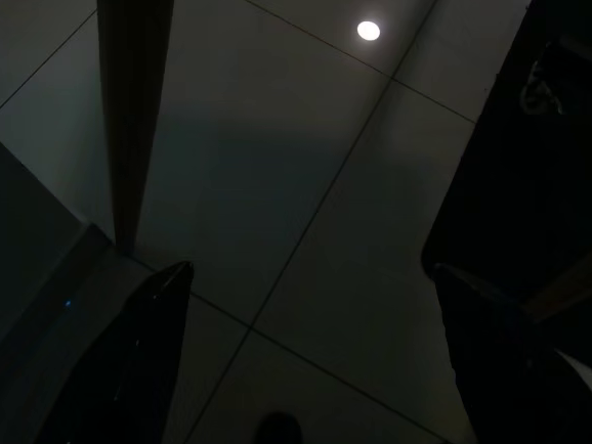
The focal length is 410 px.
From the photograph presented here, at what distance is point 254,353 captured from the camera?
64.7cm

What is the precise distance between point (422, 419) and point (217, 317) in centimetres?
36.5

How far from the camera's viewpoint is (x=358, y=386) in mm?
651

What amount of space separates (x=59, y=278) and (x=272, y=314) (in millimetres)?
329

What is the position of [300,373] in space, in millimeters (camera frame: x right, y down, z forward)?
(7, 243, 647)

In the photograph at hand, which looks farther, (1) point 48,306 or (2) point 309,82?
(2) point 309,82

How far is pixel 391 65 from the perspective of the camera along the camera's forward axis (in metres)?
0.880

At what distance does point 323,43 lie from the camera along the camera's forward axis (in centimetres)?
88.0

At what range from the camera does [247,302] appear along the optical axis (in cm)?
67.0

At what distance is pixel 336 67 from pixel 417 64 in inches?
7.00

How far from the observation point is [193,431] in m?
0.588

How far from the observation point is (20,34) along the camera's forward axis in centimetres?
80.4

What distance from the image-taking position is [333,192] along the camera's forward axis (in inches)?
30.73

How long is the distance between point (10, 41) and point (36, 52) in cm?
5.7

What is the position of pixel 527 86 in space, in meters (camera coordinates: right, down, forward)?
(0.461, -0.270, 0.822)

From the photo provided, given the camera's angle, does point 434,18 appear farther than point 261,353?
Yes

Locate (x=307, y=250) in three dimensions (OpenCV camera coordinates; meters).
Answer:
(0.020, 0.050, 0.725)

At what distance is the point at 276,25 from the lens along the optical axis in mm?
877

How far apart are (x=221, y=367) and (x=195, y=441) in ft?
0.359

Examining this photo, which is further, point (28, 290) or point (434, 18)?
point (434, 18)

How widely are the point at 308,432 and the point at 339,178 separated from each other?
0.448 m
